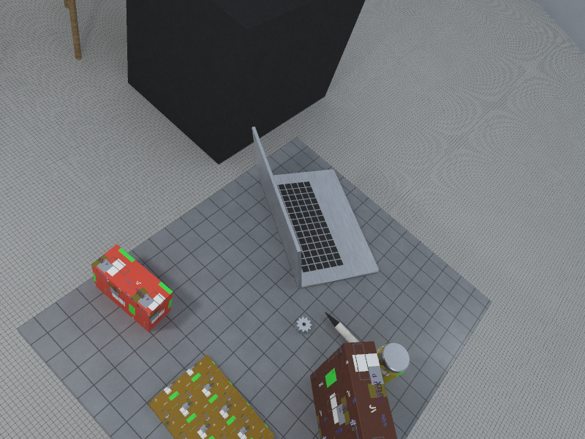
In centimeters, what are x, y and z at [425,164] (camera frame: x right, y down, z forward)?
(67.5, -27.7, 241.4)

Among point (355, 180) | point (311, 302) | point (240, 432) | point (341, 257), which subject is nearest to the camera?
point (240, 432)

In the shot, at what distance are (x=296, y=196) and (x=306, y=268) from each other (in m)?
0.217

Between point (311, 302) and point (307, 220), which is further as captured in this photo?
point (307, 220)

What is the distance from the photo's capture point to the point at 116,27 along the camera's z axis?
2.370m

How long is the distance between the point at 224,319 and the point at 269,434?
0.835 ft

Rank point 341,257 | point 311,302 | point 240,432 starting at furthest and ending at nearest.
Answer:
point 341,257
point 311,302
point 240,432

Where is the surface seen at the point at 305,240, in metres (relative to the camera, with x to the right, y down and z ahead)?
(0.032, 0.053, 1.200)

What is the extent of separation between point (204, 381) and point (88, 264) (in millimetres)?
910

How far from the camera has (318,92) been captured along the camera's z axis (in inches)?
93.84

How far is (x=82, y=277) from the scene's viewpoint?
163.3cm

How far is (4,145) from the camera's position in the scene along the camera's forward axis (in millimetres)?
1835

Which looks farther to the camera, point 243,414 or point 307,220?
point 307,220

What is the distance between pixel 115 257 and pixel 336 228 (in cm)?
55.7

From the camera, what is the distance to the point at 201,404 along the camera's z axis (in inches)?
36.37

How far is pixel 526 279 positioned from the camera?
216.7 cm

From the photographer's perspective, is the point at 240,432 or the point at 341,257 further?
the point at 341,257

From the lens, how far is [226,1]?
156.0 centimetres

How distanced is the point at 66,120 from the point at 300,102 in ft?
3.411

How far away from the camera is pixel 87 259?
1.673 meters

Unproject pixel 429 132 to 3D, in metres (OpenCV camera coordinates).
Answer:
(0.742, -0.473, 2.569)

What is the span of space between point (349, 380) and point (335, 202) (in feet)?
1.871

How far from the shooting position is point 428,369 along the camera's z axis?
3.630ft
